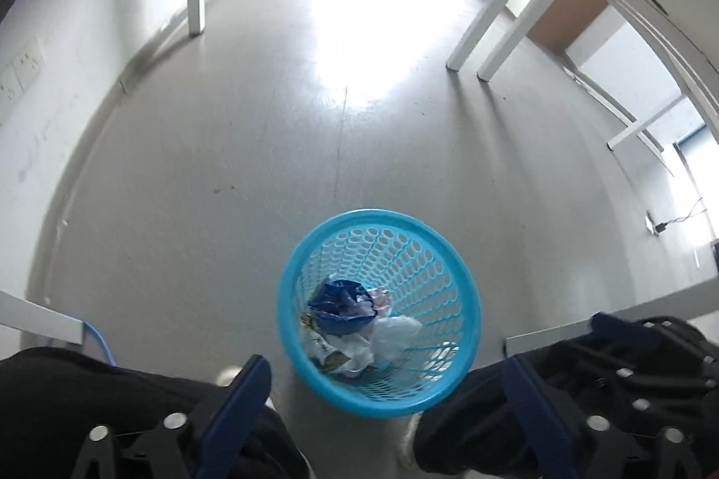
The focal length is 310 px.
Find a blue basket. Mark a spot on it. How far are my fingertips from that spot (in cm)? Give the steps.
Where the fingertips would meet: at (386, 358), depth ≈ 13.1 cm
Blue basket: at (392, 251), depth ≈ 47.7 cm
Ahead = object depth - fingertip depth = 47.7 - 13.1 = 34.6 cm
Right of the fingertips ≈ 0.8 cm
Down from the fingertips ≈ -7.6 cm
Total distance = √(ahead² + right² + down²) = √(34.6² + 0.8² + (-7.6)²) = 35.4 cm
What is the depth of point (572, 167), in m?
1.082
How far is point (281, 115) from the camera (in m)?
0.691
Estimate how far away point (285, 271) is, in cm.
34.5
